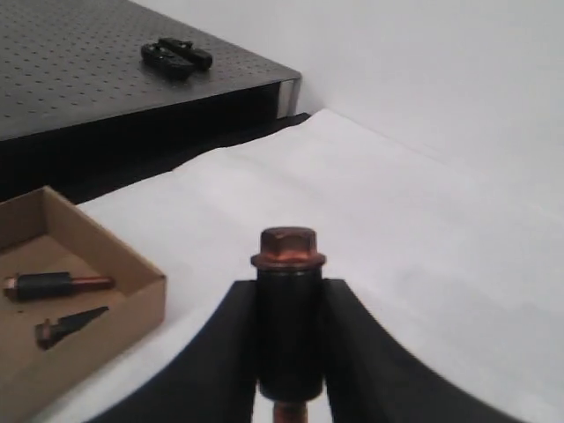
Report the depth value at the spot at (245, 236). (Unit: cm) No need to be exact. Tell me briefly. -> 45cm, roughly.
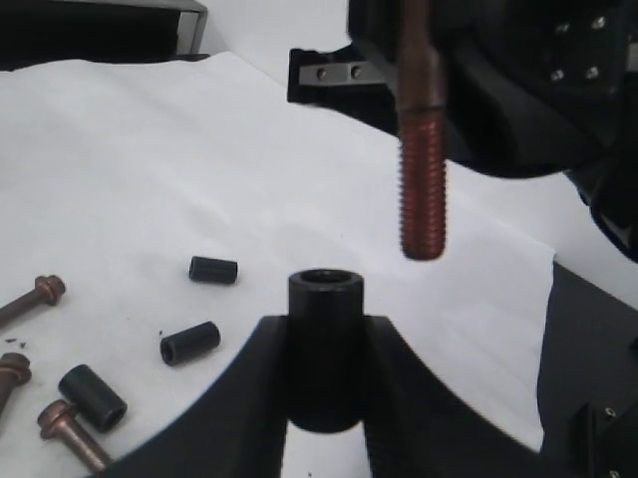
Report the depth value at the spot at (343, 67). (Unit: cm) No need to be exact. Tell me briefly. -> 17cm, roughly.
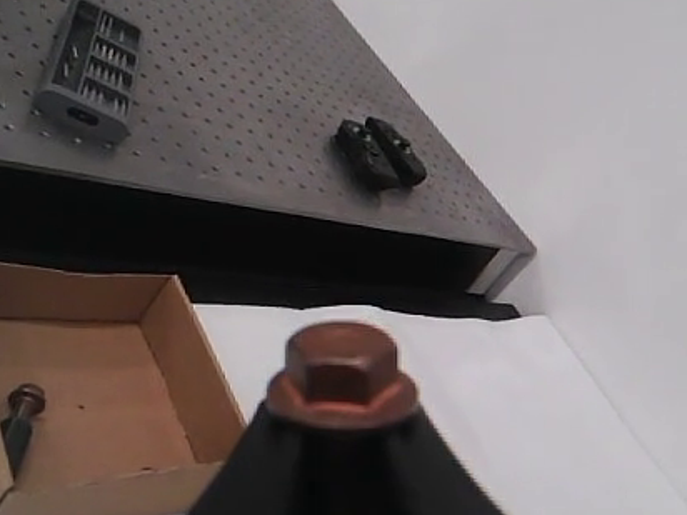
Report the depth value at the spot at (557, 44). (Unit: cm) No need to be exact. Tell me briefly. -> 97cm, roughly.
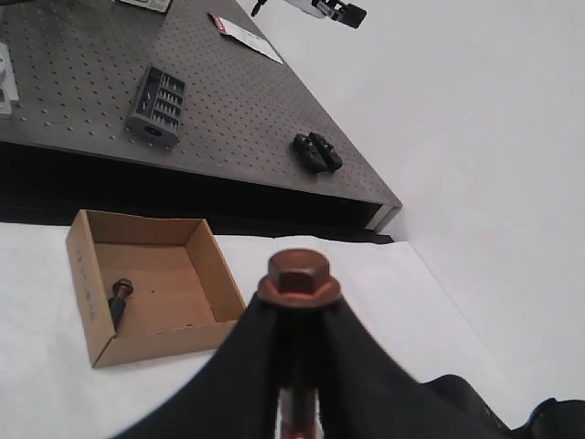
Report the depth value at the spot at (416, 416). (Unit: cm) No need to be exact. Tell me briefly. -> 6cm, roughly.
